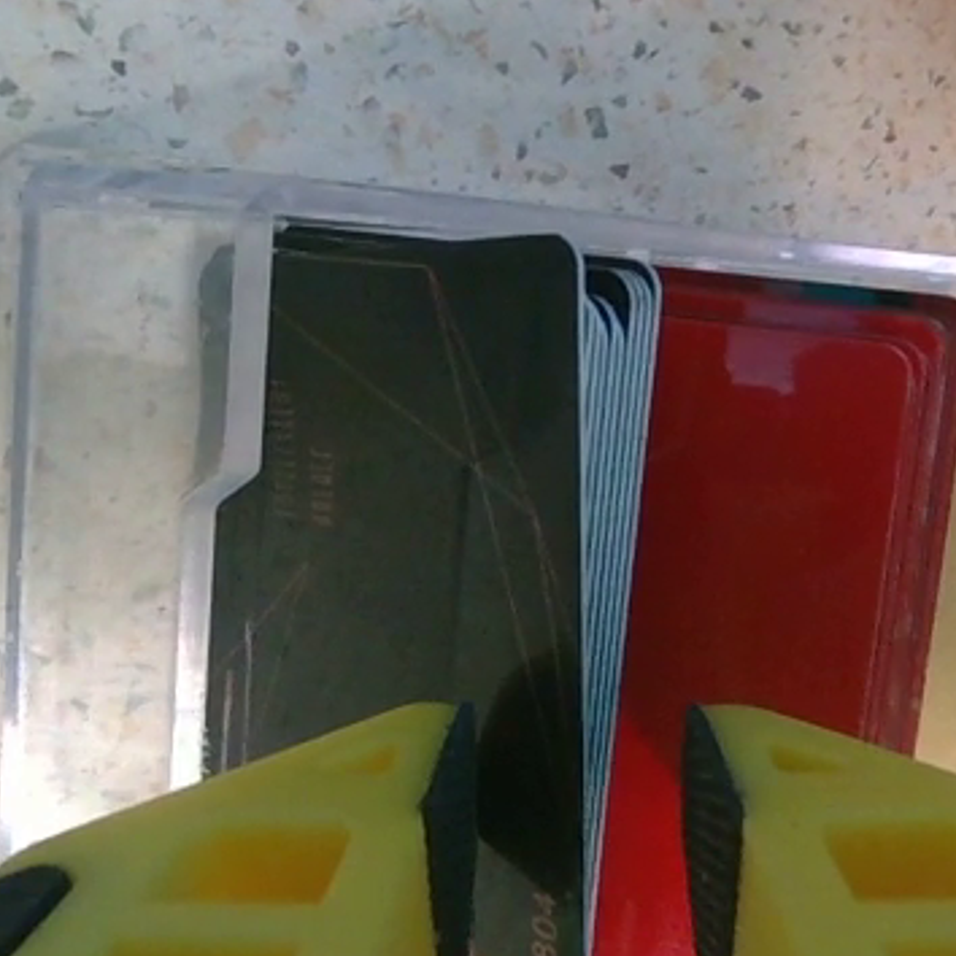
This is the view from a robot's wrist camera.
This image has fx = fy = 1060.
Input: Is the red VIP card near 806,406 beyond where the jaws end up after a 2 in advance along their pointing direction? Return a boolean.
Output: false
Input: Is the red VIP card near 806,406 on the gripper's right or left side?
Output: right
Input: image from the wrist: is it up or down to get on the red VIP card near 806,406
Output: up
